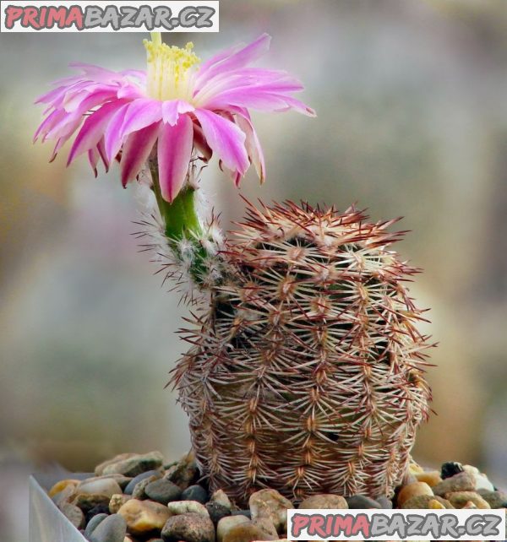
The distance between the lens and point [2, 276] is 276 mm.
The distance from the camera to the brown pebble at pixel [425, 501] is 261 mm.
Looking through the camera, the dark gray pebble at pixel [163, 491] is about 265 mm away.
